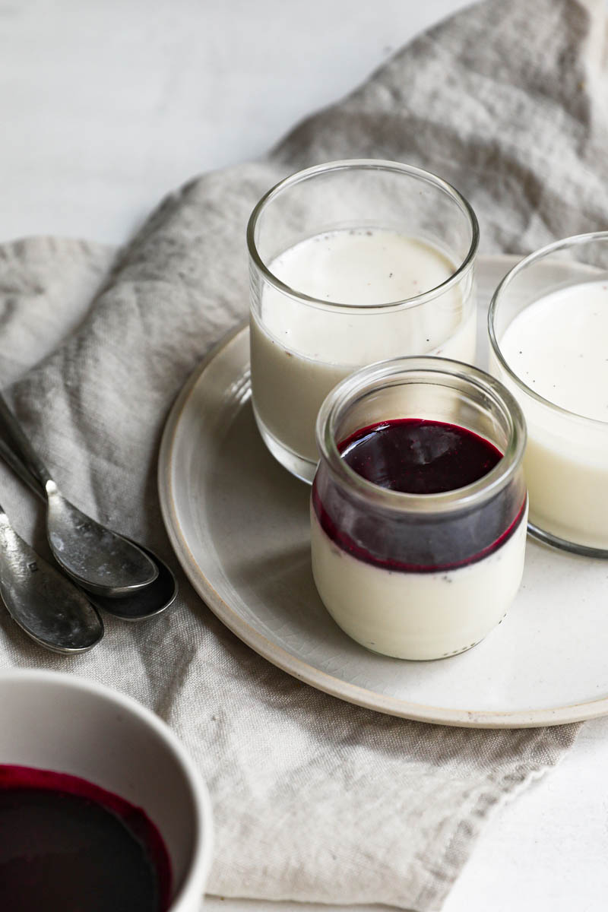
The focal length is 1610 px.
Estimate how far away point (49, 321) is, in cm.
64.0
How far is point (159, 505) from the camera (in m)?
0.566
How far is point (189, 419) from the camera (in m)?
0.585
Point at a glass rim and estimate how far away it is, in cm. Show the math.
Position in the image: (362, 166)
Endpoints: (246, 232), (478, 233)
Span in pixels = √((478 − 246)² + (233 − 232)²) = 232 px
Physical span ≈ 7.8 cm
Depth = focal length × physical span / span in pixels = 1610 × 7.8 / 232 = 54.1 cm
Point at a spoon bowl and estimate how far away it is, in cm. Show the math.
Position in the image: (94, 551)
Endpoints: (45, 486), (140, 589)
Span in pixels = √((140 − 45)² + (589 − 486)²) = 140 px
Physical span ≈ 4.7 cm
Depth = focal length × physical span / span in pixels = 1610 × 4.7 / 140 = 54.0 cm
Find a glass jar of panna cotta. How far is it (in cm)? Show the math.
Position in the image: (351, 288)
Endpoints: (261, 433), (425, 173)
Span in pixels = √((425 − 261)² + (433 − 173)²) = 307 px
Physical span ≈ 10.6 cm
Depth = focal length × physical span / span in pixels = 1610 × 10.6 / 307 = 55.6 cm
